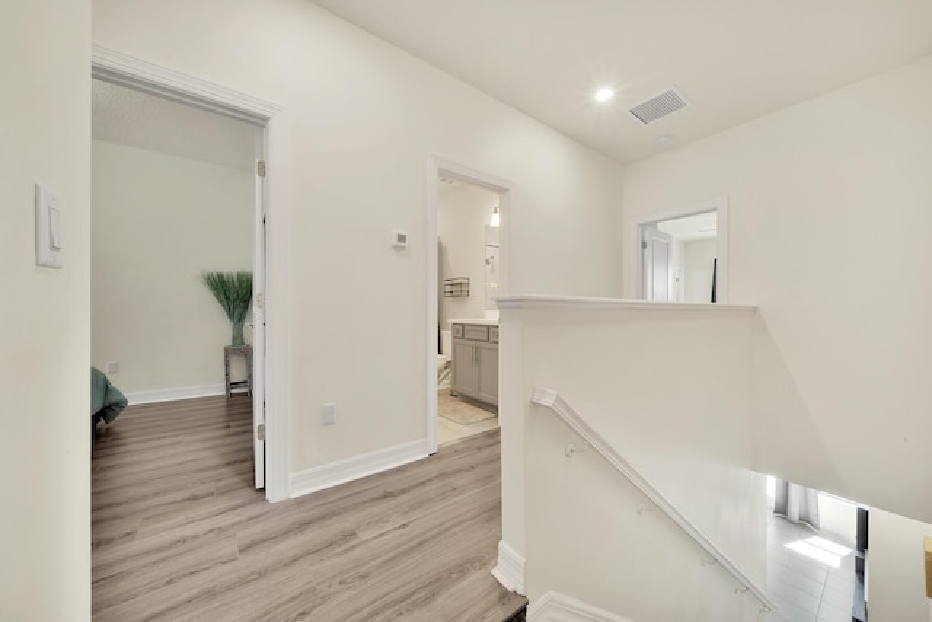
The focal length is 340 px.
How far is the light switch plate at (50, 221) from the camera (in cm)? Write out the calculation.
Opposite edges: (47, 188), (49, 267)
Actual span: about 14.0 cm
Apparent span = sqrt((49 - 47)^2 + (267 - 188)^2) = 79 px
Depth = focal length * actual span / apparent span = 340 * 14.0 / 79 = 60.3 cm
